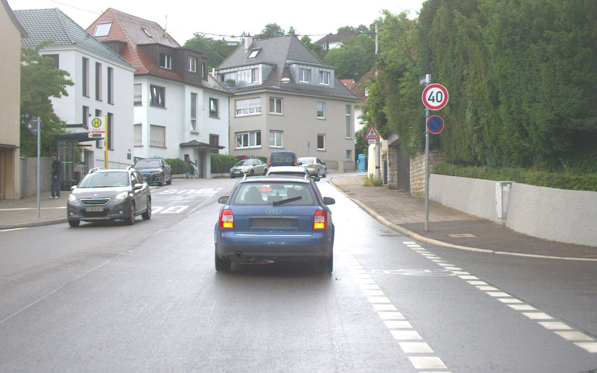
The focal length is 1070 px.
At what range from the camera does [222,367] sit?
8.41 metres

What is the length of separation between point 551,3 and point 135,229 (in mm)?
11316

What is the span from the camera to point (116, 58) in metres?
66.7

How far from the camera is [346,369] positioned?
8401 mm

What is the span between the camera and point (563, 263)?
1859 centimetres

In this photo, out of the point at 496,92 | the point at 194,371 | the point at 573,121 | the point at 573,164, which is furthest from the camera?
the point at 496,92

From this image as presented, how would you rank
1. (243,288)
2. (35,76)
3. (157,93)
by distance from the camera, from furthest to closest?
(157,93) → (35,76) → (243,288)

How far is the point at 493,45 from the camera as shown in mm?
26680

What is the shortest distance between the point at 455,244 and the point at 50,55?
35180mm

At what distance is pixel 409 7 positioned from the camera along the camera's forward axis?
40963mm

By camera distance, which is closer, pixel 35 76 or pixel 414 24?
pixel 414 24

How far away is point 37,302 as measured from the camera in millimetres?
12394

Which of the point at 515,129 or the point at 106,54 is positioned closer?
the point at 515,129

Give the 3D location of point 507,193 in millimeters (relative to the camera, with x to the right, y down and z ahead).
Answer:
(4827, 149, 24623)

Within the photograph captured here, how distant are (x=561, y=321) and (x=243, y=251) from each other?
4837 mm

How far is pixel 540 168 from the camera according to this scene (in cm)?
2612

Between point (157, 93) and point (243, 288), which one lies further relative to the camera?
point (157, 93)

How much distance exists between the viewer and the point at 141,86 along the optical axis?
235ft

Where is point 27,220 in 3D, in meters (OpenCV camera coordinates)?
(-7.65, 0.96, 30.18)

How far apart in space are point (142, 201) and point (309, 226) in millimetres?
14743

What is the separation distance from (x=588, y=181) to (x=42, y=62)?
3799cm

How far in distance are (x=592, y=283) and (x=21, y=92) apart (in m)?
32.8

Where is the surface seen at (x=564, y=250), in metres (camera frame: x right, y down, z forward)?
(5.13, 1.22, 20.63)
